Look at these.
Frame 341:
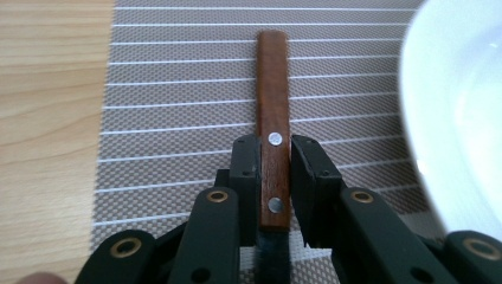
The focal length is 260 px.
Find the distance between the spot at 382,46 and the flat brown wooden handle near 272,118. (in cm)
10.1 centimeters

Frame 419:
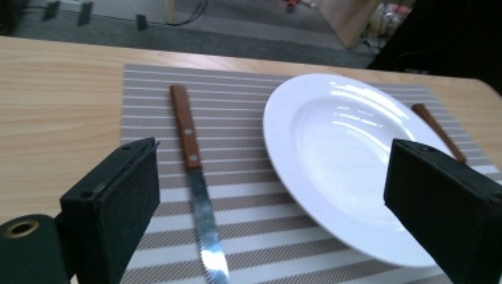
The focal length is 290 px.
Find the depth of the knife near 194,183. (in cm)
23.3 centimeters

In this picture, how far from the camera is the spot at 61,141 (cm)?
22.7 centimeters

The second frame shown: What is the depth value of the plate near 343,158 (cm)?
29.3 centimeters

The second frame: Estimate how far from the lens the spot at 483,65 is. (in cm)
116.4 centimeters

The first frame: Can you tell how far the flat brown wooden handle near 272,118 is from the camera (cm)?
10.1 centimeters

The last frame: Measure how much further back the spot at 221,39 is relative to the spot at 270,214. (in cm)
134.5 centimeters

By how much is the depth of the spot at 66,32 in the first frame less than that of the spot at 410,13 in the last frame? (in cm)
122.5 centimeters

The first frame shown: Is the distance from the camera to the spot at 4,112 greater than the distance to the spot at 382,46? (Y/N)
N

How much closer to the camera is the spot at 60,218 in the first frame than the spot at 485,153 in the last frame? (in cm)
29.6 centimeters

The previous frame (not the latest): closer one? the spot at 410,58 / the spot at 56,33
The spot at 410,58

